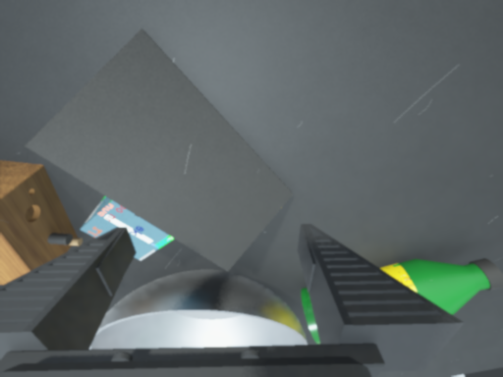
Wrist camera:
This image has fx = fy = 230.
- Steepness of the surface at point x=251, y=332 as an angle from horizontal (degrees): 42
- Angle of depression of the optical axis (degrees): 52
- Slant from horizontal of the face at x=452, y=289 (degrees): 58
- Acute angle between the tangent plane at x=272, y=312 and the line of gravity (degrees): 7
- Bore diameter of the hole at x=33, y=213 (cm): 1.4
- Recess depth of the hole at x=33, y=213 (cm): 0.4
